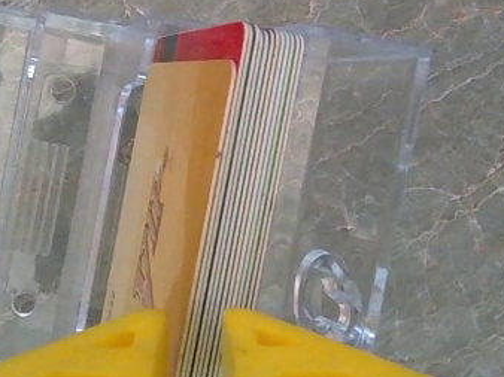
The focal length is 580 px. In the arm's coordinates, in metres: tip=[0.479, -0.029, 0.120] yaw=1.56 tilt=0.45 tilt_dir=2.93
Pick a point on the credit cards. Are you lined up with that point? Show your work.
Credit cards: pixel (227, 169)
Where the gripper would land: (196, 333)
Offset right in the picture: about 0.005 m
Offset up in the picture: about 0.027 m
Picture right, in the arm's axes = (cos(yaw), sin(yaw)) = (cos(1.56), sin(1.56)) = (0.011, 1.000)
Picture up, in the arm's axes = (-sin(yaw), cos(yaw)) = (-1.000, 0.011)
Move = offset right * picture right + offset up * picture up = 0.005 * (0.011, 1.000) + 0.027 * (-1.000, 0.011) = (-0.027, 0.005) m
New position = tip + move = (0.479, -0.029) + (-0.027, 0.005) = (0.452, -0.024) m
Length of the move = sqrt((-0.027)^2 + 0.005^2) = 0.027 m
Lined up (within 0.02 m)? 0.027 >= 0.02, so no
